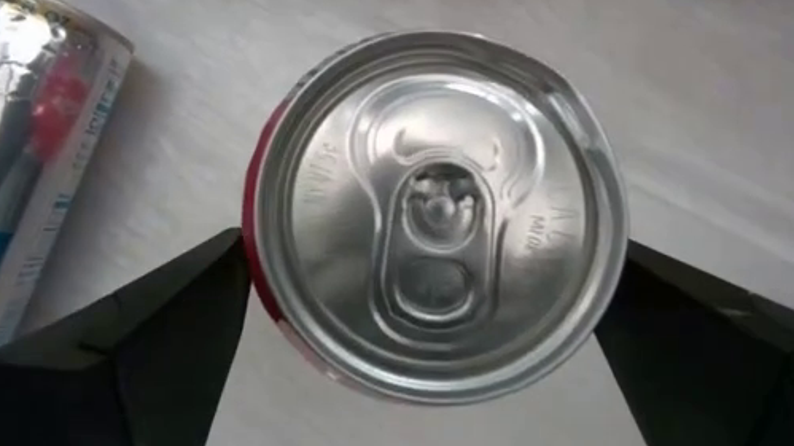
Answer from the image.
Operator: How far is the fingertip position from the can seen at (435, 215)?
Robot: I estimate 3.3 centimeters.
